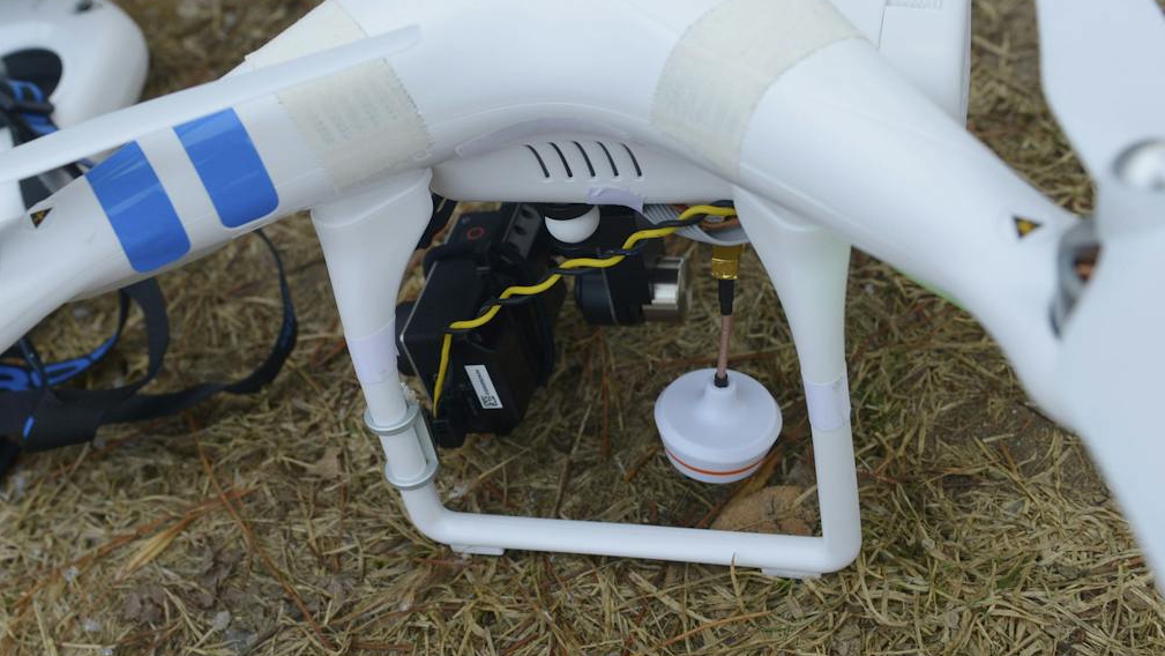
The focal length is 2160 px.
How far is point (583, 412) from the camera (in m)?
0.769
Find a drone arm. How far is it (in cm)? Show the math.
Location: (912, 195)
Endpoints: (777, 80), (1053, 333)
Span in the image = sqrt((1053 - 777)^2 + (333 - 80)^2) = 374 px
Real span: about 9.8 cm
Depth = focal length * real span / span in the image = 2160 * 9.8 / 374 = 56.6 cm
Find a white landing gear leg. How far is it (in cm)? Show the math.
Location: (412, 460)
Endpoints: (343, 332), (851, 460)
Span in the image = sqrt((851 - 343)^2 + (460 - 332)^2) = 524 px
Real span: about 16.2 cm
Depth = focal length * real span / span in the image = 2160 * 16.2 / 524 = 66.8 cm
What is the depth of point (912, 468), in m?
0.724
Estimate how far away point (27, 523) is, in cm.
78.9
